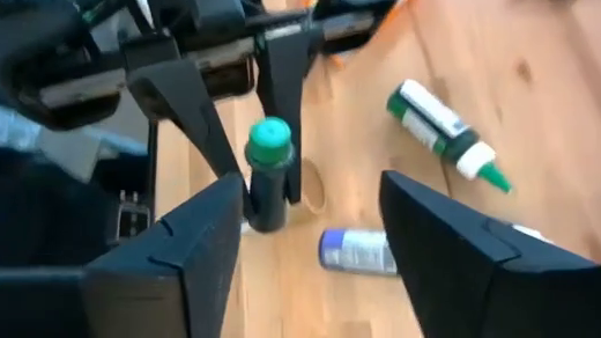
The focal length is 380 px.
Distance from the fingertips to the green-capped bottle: 0.04 metres.
